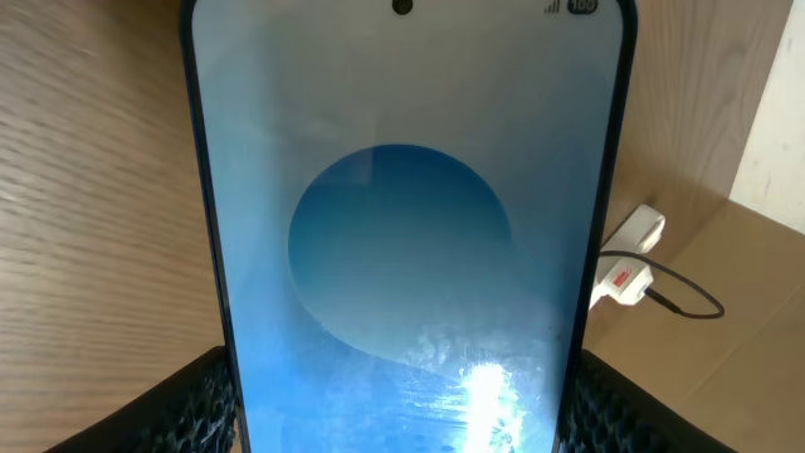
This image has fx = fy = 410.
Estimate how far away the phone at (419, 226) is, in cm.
7.8
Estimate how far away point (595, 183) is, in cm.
7.4
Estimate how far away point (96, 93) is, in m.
0.108
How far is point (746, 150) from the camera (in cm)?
63.3
